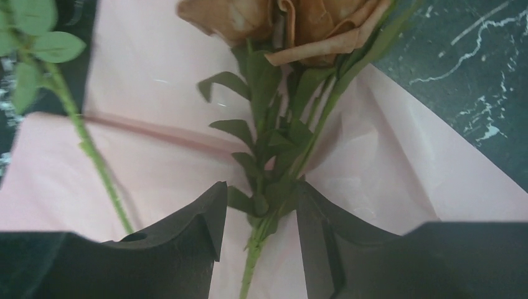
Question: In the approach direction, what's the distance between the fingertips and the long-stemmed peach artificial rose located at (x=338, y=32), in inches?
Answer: 0.8

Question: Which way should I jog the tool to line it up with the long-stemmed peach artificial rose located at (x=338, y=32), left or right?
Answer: right

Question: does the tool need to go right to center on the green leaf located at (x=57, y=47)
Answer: no

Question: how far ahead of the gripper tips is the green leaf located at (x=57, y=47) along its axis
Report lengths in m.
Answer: 0.084

